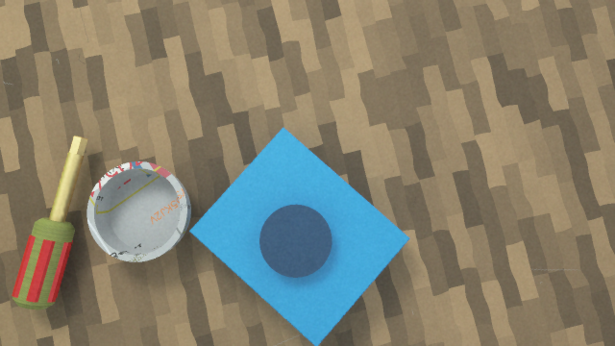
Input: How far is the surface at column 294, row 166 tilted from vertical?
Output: roughly 90 deg
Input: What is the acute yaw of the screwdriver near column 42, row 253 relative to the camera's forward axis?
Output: roughly 15 deg
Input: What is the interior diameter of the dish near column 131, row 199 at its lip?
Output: roughly 1.9 in
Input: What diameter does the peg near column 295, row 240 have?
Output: roughly 1.5 in
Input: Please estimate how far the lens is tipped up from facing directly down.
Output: roughly 6 deg
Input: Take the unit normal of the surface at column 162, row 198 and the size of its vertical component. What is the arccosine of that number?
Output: roughly 0 deg
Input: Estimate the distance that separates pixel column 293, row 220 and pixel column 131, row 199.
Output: roughly 3.9 in
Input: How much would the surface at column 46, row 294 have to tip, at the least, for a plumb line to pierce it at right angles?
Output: roughly 52 deg
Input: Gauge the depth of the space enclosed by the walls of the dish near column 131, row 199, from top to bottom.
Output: roughly 0.6 in
